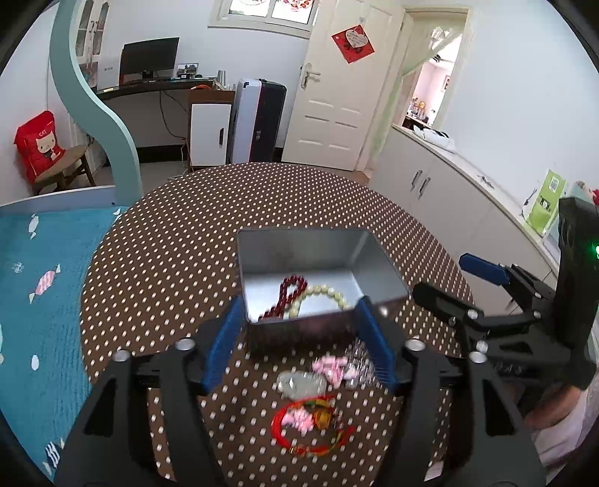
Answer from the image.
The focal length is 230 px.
How far is the point at (153, 141) from me, looking through this camera? Answer: The distance from the camera to the point at (153, 141) is 1.705 m.
From the camera's point of view, is the point at (355, 243) or the point at (447, 362) farther away? Answer: Checking the point at (447, 362) against the point at (355, 243), the farther from the camera turns out to be the point at (355, 243).
Where in the image do you see a pale translucent pendant, and how far from the camera (in meters)? Answer: (299, 381), 0.164 m
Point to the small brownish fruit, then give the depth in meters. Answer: I can't tell, because I don't see any small brownish fruit.
Need to know the nearer one: the metal tin or the point at (292, 263). Answer: Looking at the metal tin and the point at (292, 263), the camera sits closer to the metal tin.
